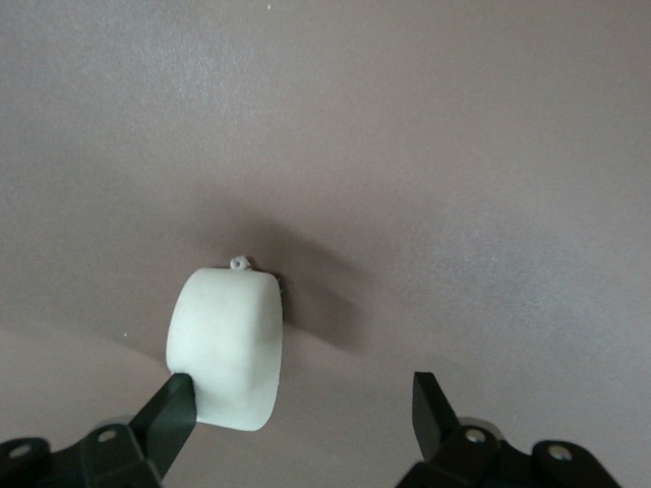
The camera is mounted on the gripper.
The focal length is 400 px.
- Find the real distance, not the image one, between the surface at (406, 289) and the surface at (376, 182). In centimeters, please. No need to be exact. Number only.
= 5
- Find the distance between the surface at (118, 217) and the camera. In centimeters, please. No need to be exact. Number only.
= 16
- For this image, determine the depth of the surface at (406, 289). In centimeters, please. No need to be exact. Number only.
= 17
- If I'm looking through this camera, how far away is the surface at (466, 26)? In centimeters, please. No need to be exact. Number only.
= 15
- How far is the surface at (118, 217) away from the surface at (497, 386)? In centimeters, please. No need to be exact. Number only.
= 19
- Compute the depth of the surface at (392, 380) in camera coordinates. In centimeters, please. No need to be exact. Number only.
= 18
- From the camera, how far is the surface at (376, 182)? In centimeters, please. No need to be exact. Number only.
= 16
